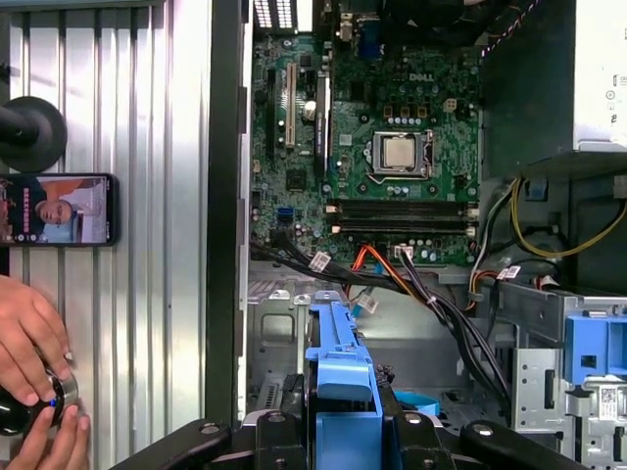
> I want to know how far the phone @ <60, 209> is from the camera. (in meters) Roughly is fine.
Roughly 0.42 meters.
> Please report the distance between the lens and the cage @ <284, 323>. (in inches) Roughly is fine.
17 inches, roughly.
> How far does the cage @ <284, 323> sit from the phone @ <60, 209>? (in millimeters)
The distance is about 274 millimeters.
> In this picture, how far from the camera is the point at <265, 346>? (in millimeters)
428 millimeters, roughly.
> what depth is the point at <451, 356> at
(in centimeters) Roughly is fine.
Estimated at 43 centimeters.
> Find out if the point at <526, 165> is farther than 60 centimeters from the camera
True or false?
false
